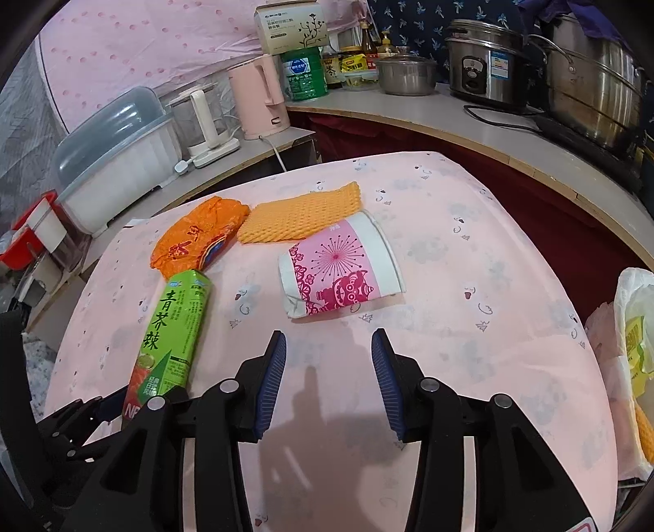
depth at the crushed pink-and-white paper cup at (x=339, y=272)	0.179 m
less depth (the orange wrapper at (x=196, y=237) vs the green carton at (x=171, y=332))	The green carton
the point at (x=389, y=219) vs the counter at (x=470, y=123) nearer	The point at (x=389, y=219)
